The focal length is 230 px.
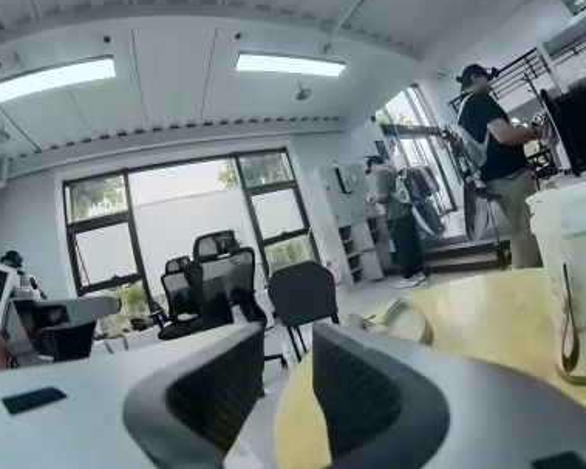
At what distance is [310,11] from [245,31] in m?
0.627

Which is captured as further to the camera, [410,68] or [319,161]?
[319,161]

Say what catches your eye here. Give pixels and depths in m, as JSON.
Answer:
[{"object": "case", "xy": [405, 321], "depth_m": 0.386}]

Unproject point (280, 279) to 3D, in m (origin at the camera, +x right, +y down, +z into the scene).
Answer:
(-0.076, 0.279, 1.438)

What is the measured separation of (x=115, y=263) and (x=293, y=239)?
257.8cm

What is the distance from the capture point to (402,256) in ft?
8.828

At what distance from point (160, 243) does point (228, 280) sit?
6.182 feet

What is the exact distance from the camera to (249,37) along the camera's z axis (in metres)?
1.702

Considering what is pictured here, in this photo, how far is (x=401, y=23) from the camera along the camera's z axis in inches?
73.91

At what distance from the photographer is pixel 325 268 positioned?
1.450 meters

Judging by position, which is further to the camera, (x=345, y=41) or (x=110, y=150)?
(x=110, y=150)

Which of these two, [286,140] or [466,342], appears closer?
[466,342]

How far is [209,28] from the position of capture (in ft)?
4.817

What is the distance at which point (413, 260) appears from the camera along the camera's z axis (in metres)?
2.642

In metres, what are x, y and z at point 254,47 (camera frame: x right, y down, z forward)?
(-0.373, -1.811, 1.840)

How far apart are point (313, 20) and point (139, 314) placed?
386.4 cm

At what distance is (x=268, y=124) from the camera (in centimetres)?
335.4

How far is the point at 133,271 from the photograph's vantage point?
8.825 ft
